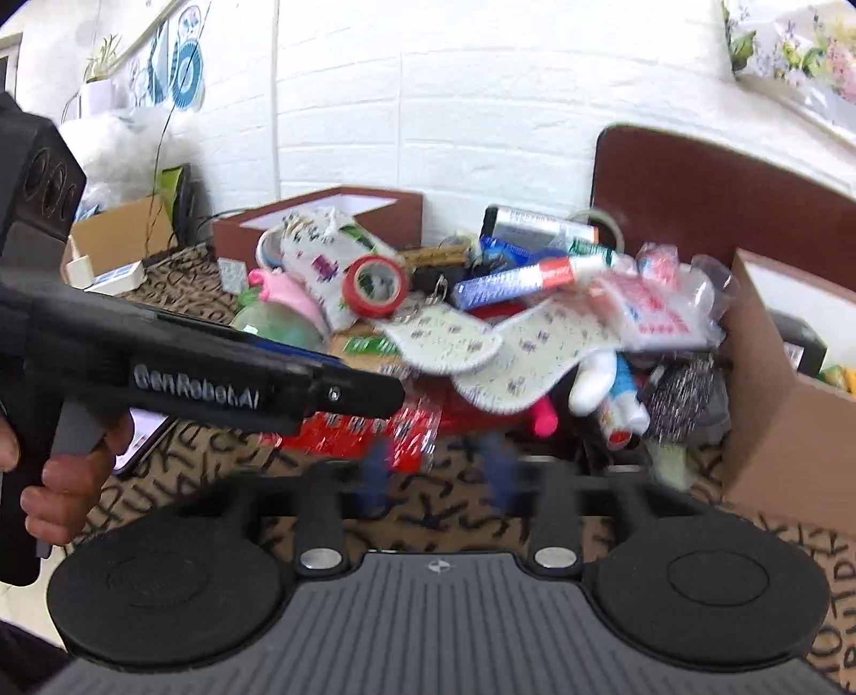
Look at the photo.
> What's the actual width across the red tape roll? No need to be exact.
5 cm
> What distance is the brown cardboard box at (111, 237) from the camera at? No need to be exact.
70 cm
